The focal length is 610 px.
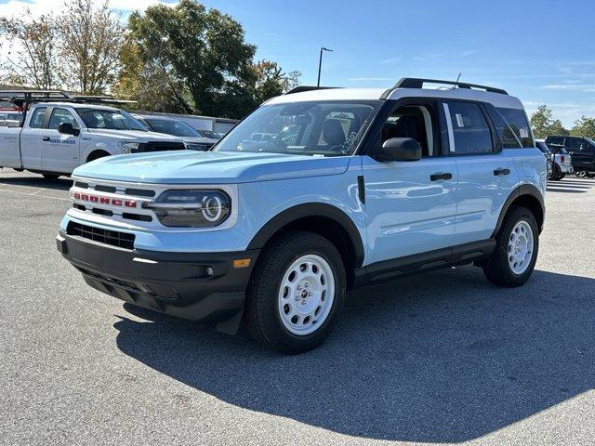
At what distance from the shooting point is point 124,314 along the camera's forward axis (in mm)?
4895

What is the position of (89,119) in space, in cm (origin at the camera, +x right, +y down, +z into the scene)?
(-452, -225, 1316)

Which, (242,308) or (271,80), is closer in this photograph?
(242,308)

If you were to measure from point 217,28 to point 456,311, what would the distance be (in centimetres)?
4371

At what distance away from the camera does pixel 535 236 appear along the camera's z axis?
6.48 metres

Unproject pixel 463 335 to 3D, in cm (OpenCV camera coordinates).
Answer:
(128, 87, 468)

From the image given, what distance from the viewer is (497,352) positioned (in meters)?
4.32

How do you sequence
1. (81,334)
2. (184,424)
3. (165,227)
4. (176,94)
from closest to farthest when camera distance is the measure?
(184,424) < (165,227) < (81,334) < (176,94)

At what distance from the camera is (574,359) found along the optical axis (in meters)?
4.25

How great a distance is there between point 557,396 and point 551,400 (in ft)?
0.30

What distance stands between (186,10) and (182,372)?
45.2 meters

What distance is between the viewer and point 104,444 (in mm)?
2906

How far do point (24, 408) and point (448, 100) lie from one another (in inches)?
166

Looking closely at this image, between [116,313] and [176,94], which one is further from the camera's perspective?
[176,94]

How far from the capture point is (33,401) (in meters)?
3.32

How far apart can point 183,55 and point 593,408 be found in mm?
44673

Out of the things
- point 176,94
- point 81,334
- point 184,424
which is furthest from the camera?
point 176,94

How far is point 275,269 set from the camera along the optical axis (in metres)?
3.90

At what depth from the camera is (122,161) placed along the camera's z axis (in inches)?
176

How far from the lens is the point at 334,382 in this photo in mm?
3727

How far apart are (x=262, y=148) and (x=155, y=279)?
1771 millimetres

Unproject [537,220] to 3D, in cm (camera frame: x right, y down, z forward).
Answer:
(265, -3, 667)
